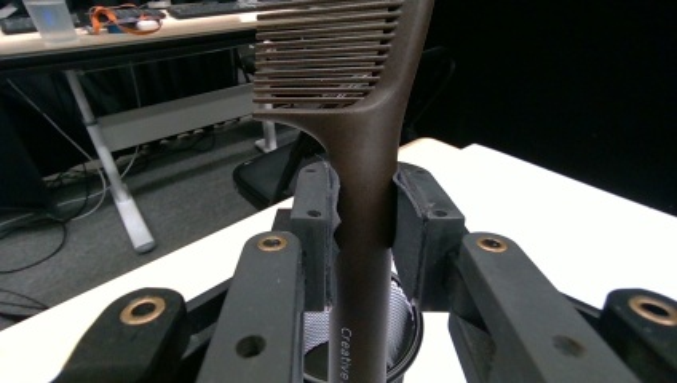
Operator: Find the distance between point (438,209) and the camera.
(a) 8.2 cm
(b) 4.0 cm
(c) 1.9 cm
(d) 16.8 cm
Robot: a
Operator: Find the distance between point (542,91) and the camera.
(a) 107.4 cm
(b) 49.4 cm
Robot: a
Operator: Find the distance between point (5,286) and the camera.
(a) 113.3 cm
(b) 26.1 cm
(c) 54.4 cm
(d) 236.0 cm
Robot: a
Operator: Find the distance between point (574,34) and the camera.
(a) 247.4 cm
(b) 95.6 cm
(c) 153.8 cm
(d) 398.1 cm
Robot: b
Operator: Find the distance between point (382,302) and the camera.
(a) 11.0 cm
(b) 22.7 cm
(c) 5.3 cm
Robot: a
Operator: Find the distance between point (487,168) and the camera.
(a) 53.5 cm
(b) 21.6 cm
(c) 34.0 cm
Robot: a
